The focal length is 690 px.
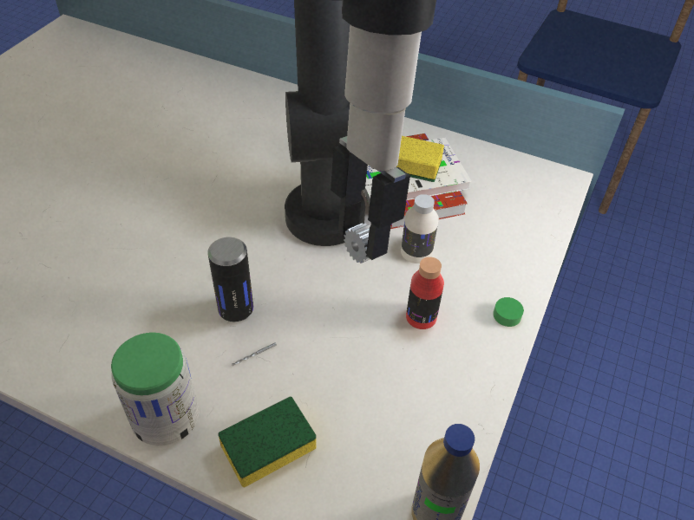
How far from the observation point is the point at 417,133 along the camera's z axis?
1.33 metres

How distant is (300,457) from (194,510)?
87.9cm

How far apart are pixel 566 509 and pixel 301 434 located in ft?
3.47

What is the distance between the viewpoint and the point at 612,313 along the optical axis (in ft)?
6.76

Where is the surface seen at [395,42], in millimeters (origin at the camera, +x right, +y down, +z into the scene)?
(40, -182, 572)

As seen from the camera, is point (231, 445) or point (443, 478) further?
point (231, 445)

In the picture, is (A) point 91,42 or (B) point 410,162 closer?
(B) point 410,162

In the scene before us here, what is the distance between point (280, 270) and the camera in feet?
3.56

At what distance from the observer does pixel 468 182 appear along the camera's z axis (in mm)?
1179

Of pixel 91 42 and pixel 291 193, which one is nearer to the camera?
pixel 291 193

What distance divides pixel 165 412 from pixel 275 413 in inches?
5.50

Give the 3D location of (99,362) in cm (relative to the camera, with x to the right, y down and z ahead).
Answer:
(-34.8, 14.4, 96.2)

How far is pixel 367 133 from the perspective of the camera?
645 mm

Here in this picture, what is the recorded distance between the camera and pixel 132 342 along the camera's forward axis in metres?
0.82

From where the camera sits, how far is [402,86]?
603 millimetres

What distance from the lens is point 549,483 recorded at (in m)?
1.70

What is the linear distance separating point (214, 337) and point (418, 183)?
434 mm
